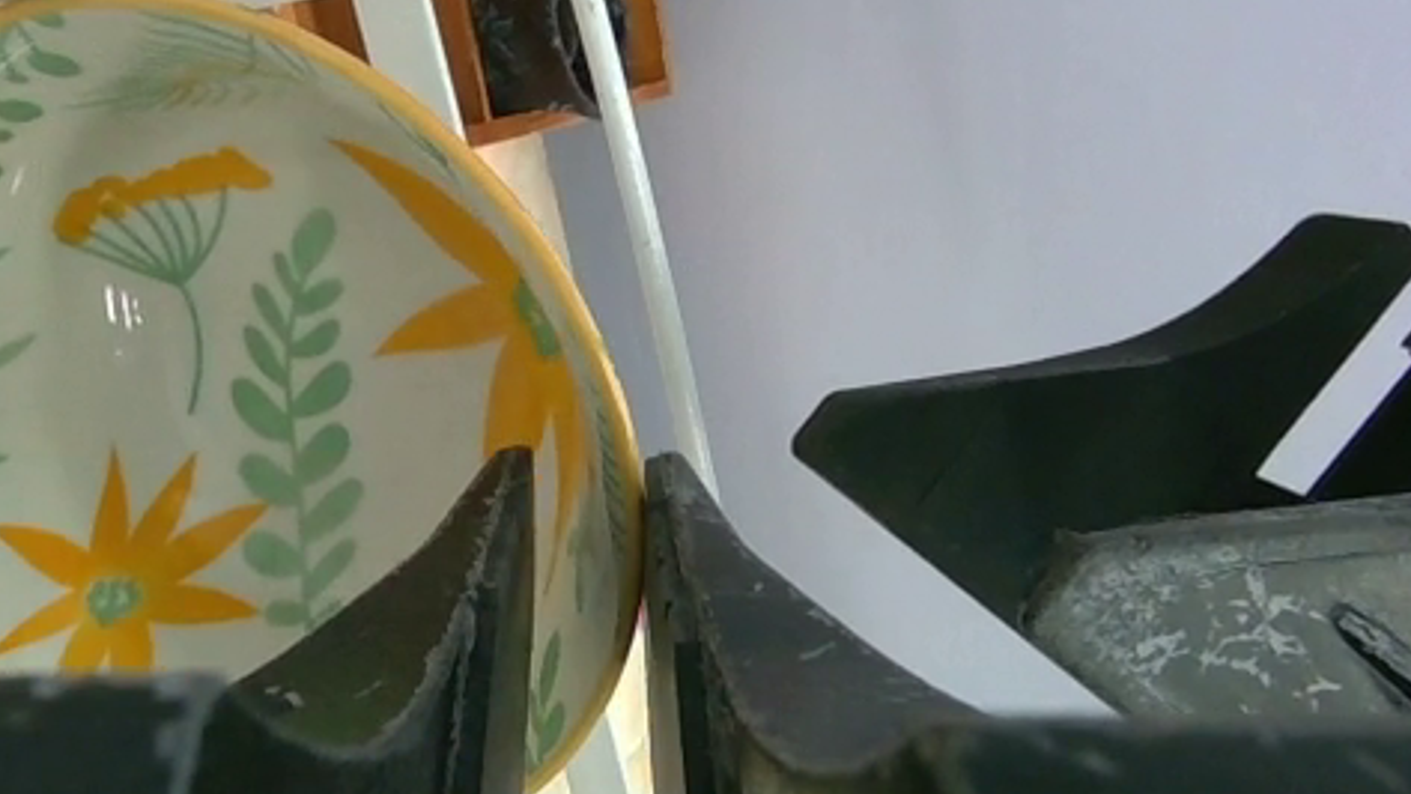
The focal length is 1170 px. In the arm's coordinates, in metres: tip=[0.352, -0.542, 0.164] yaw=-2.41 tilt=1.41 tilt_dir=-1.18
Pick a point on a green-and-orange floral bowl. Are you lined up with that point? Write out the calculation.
Green-and-orange floral bowl: at (186, 317)
Going straight down, the gripper lands at: (163, 525)
Offset right in the picture ≈ -0.009 m
Offset up in the picture ≈ 0.030 m
Picture right, in the arm's axes = (cos(yaw), sin(yaw)) = (cos(-2.41), sin(-2.41)) = (-0.744, -0.668)
Picture up, in the arm's axes = (-sin(yaw), cos(yaw)) = (0.668, -0.744)
Move = offset right × picture right + offset up × picture up = -0.009 × (-0.744, -0.668) + 0.030 × (0.668, -0.744) = (0.027, -0.016) m
New position = tip + move = (0.352, -0.542) + (0.027, -0.016) = (0.379, -0.558) m
Length of the move = √(0.027² + (-0.016)²) = 0.031 m
Lined up (within 0.02 m)? 0.031 ≥ 0.02, so no
